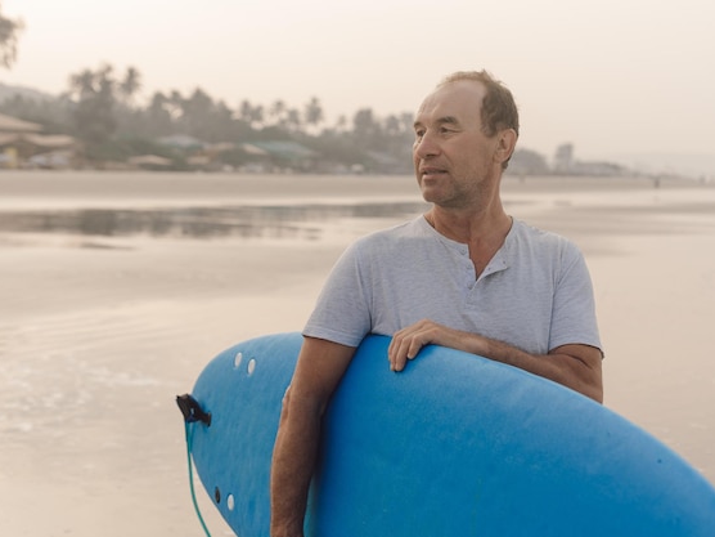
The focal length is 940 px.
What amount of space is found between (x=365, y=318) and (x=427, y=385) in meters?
0.23

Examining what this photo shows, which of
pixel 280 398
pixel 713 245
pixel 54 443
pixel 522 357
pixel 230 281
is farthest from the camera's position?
pixel 713 245

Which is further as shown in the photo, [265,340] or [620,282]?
[620,282]

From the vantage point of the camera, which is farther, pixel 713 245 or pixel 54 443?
pixel 713 245

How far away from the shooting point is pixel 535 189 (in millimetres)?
56753

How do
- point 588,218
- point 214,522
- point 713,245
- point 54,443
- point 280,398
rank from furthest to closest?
1. point 588,218
2. point 713,245
3. point 54,443
4. point 214,522
5. point 280,398

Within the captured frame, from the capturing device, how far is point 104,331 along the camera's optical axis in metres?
6.69

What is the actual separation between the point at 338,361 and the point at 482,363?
38 centimetres

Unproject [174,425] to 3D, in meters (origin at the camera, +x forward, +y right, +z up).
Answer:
(4.36, -0.85, -0.73)

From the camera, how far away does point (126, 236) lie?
14723 millimetres

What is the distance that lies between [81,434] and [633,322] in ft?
15.7

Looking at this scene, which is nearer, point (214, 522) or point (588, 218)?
point (214, 522)

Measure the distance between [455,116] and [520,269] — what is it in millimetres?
384

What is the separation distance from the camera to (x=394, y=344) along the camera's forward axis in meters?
2.11

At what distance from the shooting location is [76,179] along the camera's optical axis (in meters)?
34.4

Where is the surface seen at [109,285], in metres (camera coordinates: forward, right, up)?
(9.05, -2.38, -0.16)

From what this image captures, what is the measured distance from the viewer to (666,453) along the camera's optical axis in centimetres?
165

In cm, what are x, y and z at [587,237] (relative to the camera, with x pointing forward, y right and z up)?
(1747, 430, 58)

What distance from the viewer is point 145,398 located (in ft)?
15.9

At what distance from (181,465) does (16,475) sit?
64 centimetres

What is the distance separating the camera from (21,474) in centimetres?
369

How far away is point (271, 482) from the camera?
7.60ft

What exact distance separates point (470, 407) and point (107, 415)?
297 cm
